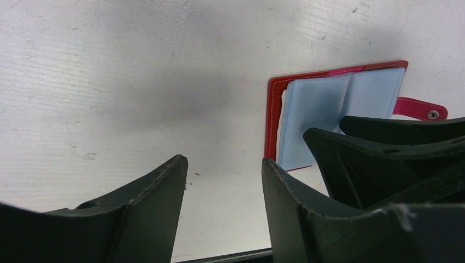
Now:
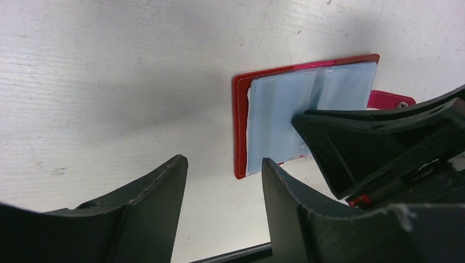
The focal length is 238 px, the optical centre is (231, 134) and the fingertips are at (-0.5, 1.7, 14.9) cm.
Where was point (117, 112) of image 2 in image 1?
[147, 104]
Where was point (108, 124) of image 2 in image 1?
[139, 115]
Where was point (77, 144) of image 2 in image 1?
[108, 132]
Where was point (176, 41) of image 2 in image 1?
[208, 40]
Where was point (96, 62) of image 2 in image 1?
[134, 55]
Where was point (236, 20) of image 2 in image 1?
[264, 23]
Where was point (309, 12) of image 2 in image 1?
[334, 19]
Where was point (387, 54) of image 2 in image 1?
[411, 64]
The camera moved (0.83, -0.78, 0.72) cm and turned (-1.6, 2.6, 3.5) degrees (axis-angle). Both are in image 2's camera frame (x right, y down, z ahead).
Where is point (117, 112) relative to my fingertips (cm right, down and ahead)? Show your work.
Same point in image 1: (147, 104)
Lens distortion: small, but the point shifts too little to triangulate reliably
Depth ≈ 16.2 cm
Right of the camera = (x - centre x) · depth / focal length = (117 - 231) · 16.2 / 238 = -7.8 cm
Down from the camera = (y - centre y) · depth / focal length = (112 - 134) · 16.2 / 238 = -1.5 cm
From the fingertips = (right, down, depth) - fingertips = (-7.8, -1.5, 16.2) - (-0.5, 1.7, 14.9) = (-7.3, -3.2, 1.3) cm
Between the fingers? no
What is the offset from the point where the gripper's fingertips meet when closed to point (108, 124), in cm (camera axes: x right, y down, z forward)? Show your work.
Same point in image 1: (139, 115)
Lens distortion: small
With the camera's turn undone = (139, 115) rotated by (1.6, -2.6, -3.5) degrees = (125, 114)
Shift in x = 125 - 108 = 17 px
Pixels from centre = 125 - 231 = -106 px
Depth = (focal length · move right - pixels from centre · move ahead) / shift = (238 · 0.83 - (-106) · 0.72) / 17 = (197.54 - (-76.32)) / 17 = 273.86 / 17 = 16.1 cm
Right of the camera = (x - centre x) · depth / focal length = (108 - 231) · 16.1 / 238 = -8.3 cm
Down from the camera = (y - centre y) · depth / focal length = (124 - 134) · 16.1 / 238 = -0.7 cm
From the fingertips = (right, down, depth) - fingertips = (-8.3, -0.7, 16.1) - (-0.5, 1.7, 14.9) = (-7.8, -2.4, 1.2) cm
Between the fingers? no
